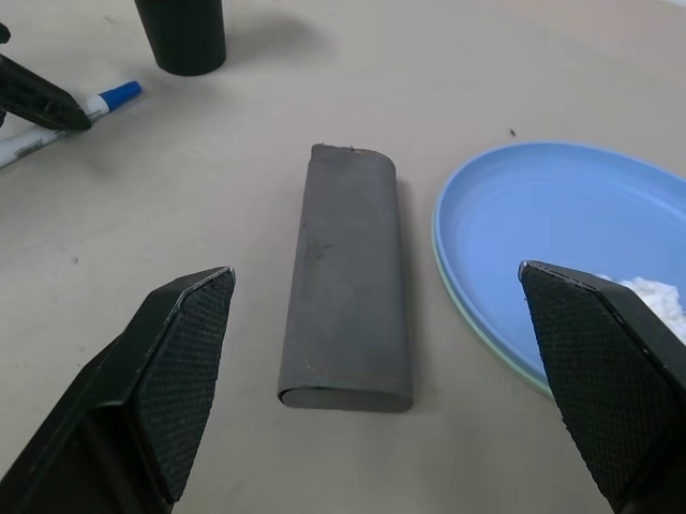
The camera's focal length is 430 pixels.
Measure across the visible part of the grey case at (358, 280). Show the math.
Actual size ≈ 5.6 cm
Edges: (294, 274), (401, 284)
Apparent size = √((401 − 294)² + (284 − 274)²) = 107 px
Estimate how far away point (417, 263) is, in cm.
25.0
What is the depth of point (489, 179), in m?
0.28
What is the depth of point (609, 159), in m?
0.30
